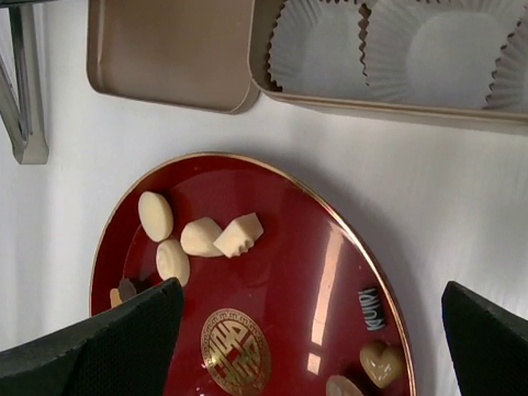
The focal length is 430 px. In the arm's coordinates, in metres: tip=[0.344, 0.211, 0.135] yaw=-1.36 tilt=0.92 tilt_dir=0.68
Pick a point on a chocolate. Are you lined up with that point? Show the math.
Chocolate: at (369, 298)
Going straight down, the gripper lands at: (419, 257)
Gap right in the image ≈ -0.027 m
Gap up in the image ≈ -0.026 m
Image right, in the arm's axes = (cos(yaw), sin(yaw)) = (cos(-1.36), sin(-1.36)) = (0.209, -0.978)
Image up, in the arm's axes = (-sin(yaw), cos(yaw)) = (0.978, 0.209)
Move = gap right × image right + gap up × image up = -0.027 × (0.209, -0.978) + (-0.026) × (0.978, 0.209) = (-0.031, 0.021) m
Goal = tip + move = (0.344, 0.211) + (-0.031, 0.021) = (0.313, 0.232) m
Length of the move = √((-0.031)² + 0.021²) = 0.037 m
Lined up (within 0.02 m)? 0.037 ≥ 0.02, so no
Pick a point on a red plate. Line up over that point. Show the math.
Red plate: at (296, 284)
Going straight down, the gripper lands at: (419, 257)
Gap right in the image ≈ -0.084 m
Gap up in the image ≈ -0.024 m
Image right, in the arm's axes = (cos(yaw), sin(yaw)) = (cos(-1.36), sin(-1.36)) = (0.209, -0.978)
Image up, in the arm's axes = (-sin(yaw), cos(yaw)) = (0.978, 0.209)
Move = gap right × image right + gap up × image up = -0.084 × (0.209, -0.978) + (-0.024) × (0.978, 0.209) = (-0.041, 0.077) m
Goal = tip + move = (0.344, 0.211) + (-0.041, 0.077) = (0.303, 0.288) m
Length of the move = √((-0.041)² + 0.077²) = 0.087 m
Lined up to begin with (within 0.02 m)? 0.087 ≥ 0.02, so no
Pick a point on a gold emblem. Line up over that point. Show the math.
Gold emblem: at (233, 342)
Going straight down, the gripper lands at: (419, 257)
Gap right in the image ≈ -0.143 m
Gap up in the image ≈ -0.076 m
Image right, in the arm's axes = (cos(yaw), sin(yaw)) = (cos(-1.36), sin(-1.36)) = (0.209, -0.978)
Image up, in the arm's axes = (-sin(yaw), cos(yaw)) = (0.978, 0.209)
Move = gap right × image right + gap up × image up = -0.143 × (0.209, -0.978) + (-0.076) × (0.978, 0.209) = (-0.104, 0.124) m
Goal = tip + move = (0.344, 0.211) + (-0.104, 0.124) = (0.240, 0.335) m
Length of the move = √((-0.104)² + 0.124²) = 0.162 m
Lined up to begin with (within 0.02 m)? 0.162 ≥ 0.02, so no
